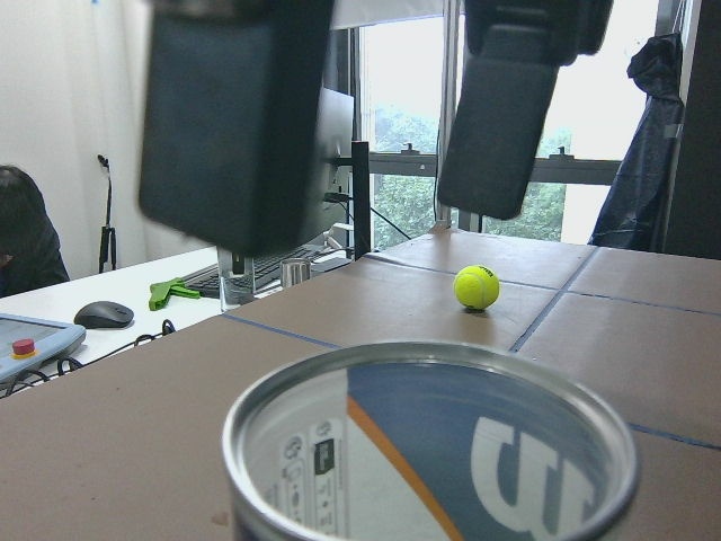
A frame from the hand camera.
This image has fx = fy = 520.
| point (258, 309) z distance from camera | 78.8 centimeters |
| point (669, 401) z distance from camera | 52.5 centimeters |
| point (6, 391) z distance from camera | 71.8 centimeters |
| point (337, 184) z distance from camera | 126.0 centimeters |
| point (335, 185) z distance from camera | 124.6 centimeters |
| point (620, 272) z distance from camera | 100.2 centimeters |
